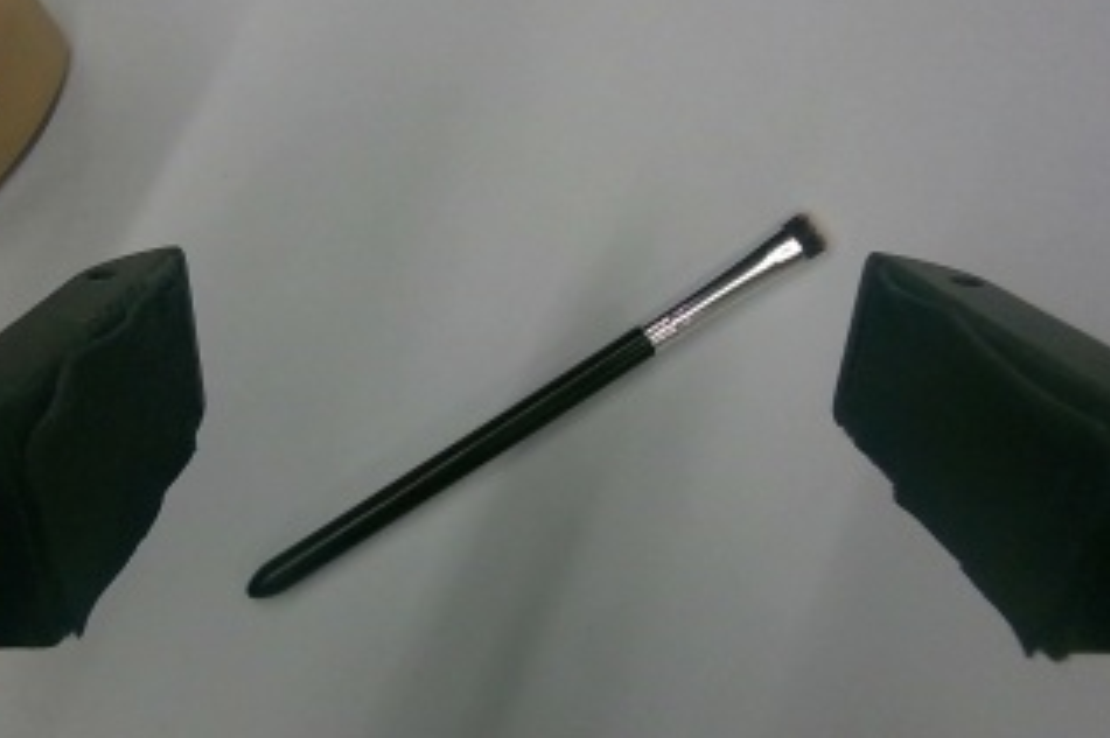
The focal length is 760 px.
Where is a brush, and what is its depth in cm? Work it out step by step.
Position in the image: (547, 407)
Endpoints: (251, 597), (813, 229)
Apparent size = √((813 - 251)² + (597 - 229)²) = 672 px
True size ≈ 15.2 cm
Depth = focal length · true size / apparent size = 760 · 15.2 / 672 = 17.2 cm
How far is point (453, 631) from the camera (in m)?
0.164
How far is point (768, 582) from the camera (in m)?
0.163
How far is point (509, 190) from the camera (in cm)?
18.3
